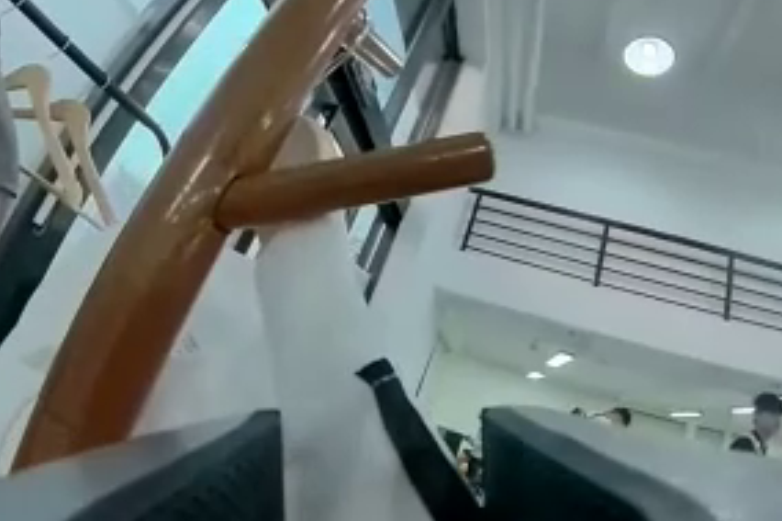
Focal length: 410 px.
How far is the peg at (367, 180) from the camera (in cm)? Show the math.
True size ≈ 9.1 cm
Edge pixels: (215, 211), (493, 155)
Size in pixels = sqrt((493 - 215)^2 + (211 - 155)^2) = 284 px
Distance from the camera = focal length * true size / size in pixels = 410 * 9.1 / 284 = 13.1 cm
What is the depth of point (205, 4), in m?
1.19
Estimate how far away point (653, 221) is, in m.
4.32
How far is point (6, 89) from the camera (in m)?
0.50
